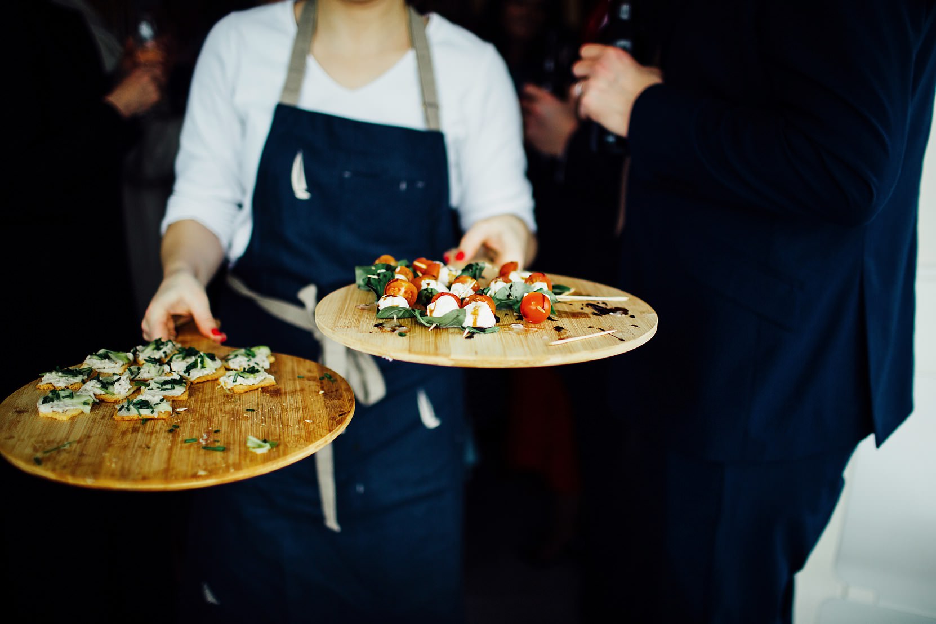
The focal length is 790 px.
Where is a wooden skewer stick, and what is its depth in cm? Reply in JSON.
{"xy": [589, 298], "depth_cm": 85.1}
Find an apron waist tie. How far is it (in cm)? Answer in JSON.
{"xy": [329, 359], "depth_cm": 99.6}
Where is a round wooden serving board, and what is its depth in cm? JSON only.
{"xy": [498, 345], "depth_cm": 71.0}
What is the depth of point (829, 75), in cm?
72.8
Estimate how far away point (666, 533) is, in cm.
94.9
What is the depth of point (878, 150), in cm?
73.2
